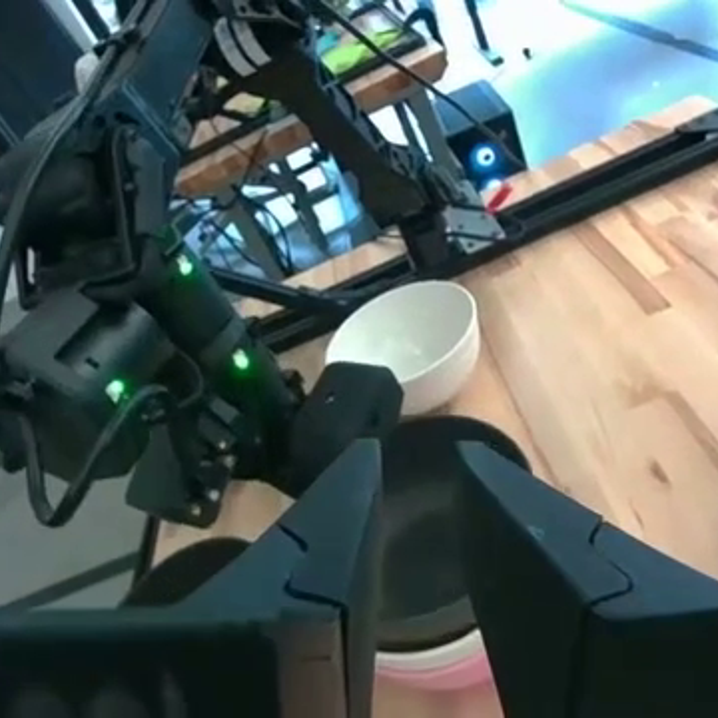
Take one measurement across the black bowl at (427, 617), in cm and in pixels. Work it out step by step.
Real span ≈ 13.6 cm
Edge pixels: (449, 641), (456, 417)
Span in pixels = sqrt((456 - 449)^2 + (641 - 417)^2) = 224 px
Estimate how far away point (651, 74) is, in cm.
303.1
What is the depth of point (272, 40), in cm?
48.3
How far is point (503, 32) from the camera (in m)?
4.266
